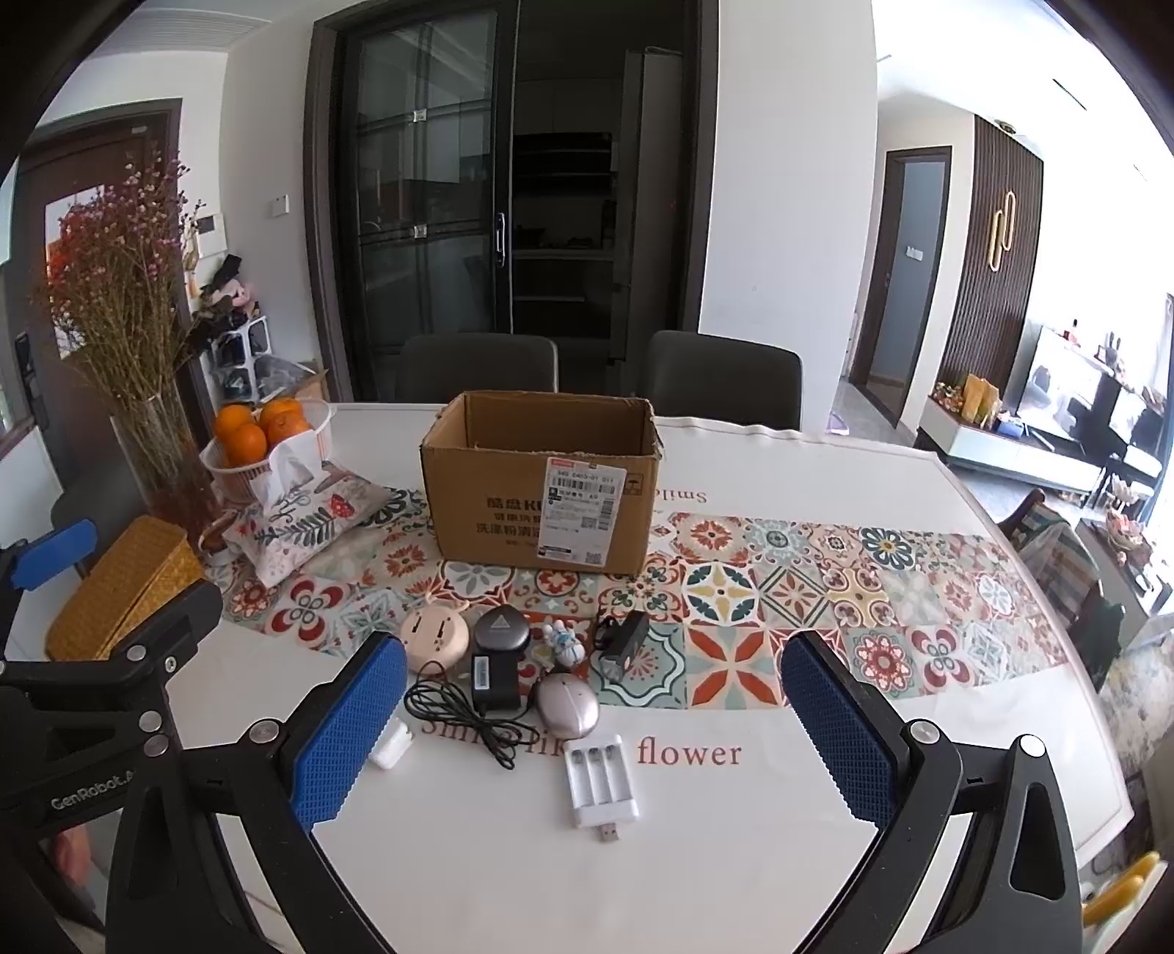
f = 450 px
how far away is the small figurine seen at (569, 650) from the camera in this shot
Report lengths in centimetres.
~39.6 cm.

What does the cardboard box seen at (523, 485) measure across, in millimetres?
~238 mm.

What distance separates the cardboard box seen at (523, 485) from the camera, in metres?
~0.446 m.

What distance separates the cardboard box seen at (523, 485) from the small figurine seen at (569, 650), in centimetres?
~16.6 cm.

